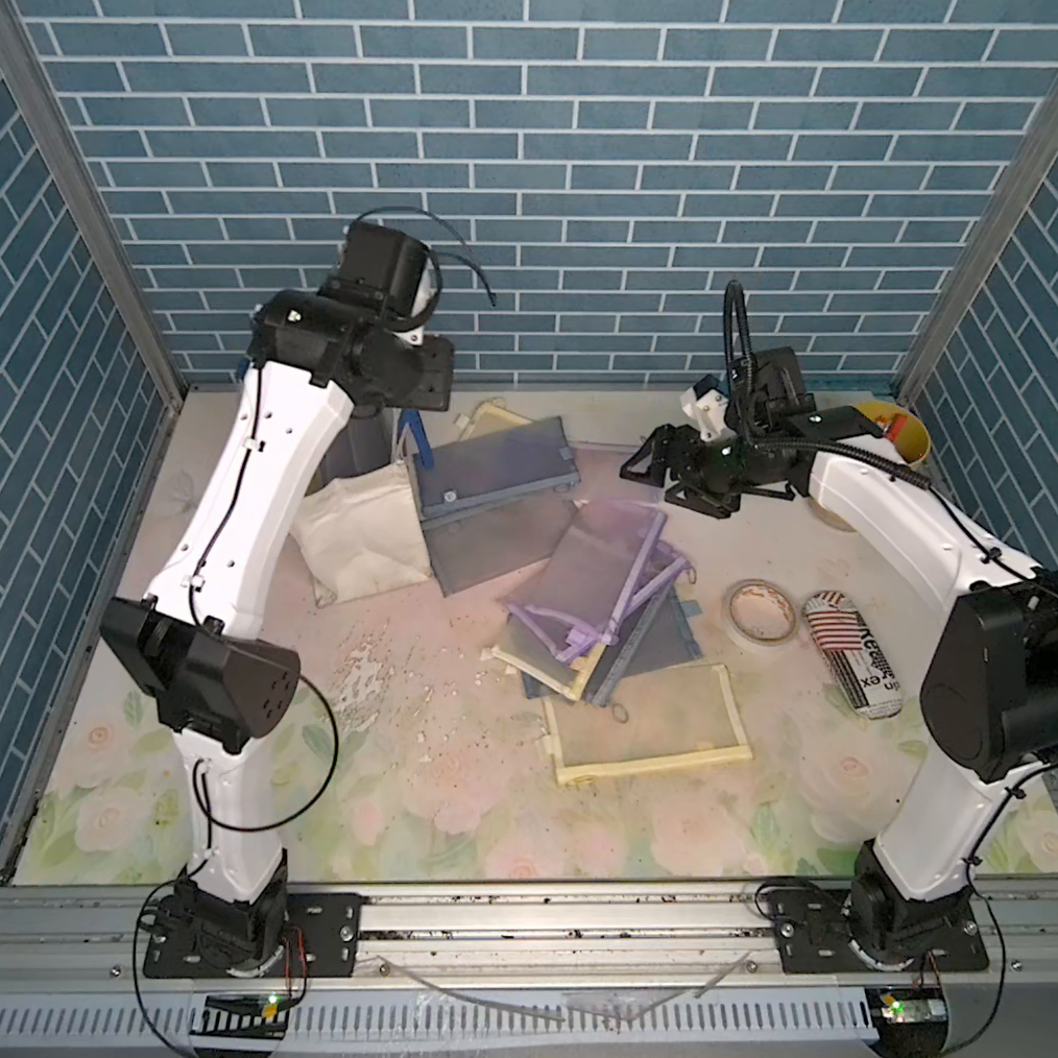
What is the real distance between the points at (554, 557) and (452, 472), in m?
0.229
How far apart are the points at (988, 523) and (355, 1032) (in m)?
0.995
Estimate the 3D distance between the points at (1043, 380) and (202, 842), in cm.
105.4
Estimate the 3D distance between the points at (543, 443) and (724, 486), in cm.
41.0
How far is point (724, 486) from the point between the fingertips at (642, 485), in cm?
12.6
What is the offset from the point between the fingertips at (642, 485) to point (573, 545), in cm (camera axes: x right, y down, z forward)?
-7.0, 8.4, 12.8
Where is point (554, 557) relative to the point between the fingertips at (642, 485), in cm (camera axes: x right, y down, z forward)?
-9.7, 9.8, 10.5
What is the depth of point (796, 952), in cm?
74.2
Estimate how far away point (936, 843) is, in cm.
59.5
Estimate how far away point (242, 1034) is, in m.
0.731
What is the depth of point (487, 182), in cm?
99.2
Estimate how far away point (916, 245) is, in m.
1.074
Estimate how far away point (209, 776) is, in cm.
56.3
